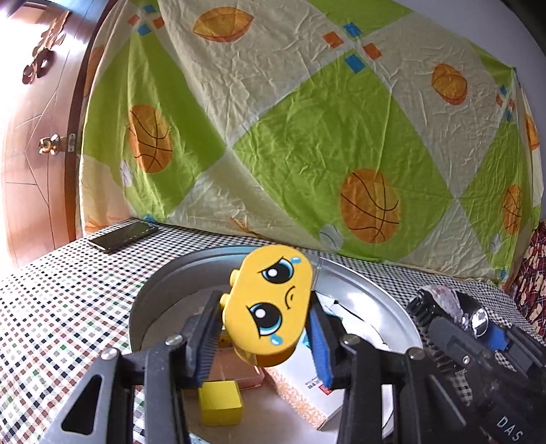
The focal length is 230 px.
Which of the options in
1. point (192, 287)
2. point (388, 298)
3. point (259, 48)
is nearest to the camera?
point (388, 298)

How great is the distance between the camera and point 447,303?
0.367 feet

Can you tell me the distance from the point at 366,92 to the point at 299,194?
0.270 m

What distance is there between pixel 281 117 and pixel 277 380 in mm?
426

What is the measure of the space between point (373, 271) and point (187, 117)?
52.8 cm

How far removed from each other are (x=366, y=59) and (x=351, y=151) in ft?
0.736

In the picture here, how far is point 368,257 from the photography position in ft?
1.636

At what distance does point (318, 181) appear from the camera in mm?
443

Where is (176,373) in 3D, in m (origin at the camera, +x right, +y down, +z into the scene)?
(-0.033, 0.051, 0.059)

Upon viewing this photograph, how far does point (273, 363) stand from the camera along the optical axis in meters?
0.089

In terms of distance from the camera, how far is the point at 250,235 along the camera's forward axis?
0.510 meters

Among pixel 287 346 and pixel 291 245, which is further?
pixel 291 245

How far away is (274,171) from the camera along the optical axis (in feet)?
1.485

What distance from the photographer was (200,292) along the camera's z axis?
0.268 metres

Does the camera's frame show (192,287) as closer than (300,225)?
Yes

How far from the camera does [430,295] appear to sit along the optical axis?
0.400ft

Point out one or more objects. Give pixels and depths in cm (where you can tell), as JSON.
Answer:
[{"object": "round metal tray", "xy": [373, 294], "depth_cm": 24.6}, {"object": "dark phone", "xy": [124, 237], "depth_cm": 38.1}, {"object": "small yellow cube", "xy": [221, 402], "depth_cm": 10.8}, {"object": "yellow toy brick", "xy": [270, 309], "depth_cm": 9.8}, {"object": "wooden door", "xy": [34, 136]}, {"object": "white booklet", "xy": [306, 390], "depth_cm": 13.2}]

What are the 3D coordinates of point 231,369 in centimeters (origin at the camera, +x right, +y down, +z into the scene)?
(-3.2, 11.7, 15.0)
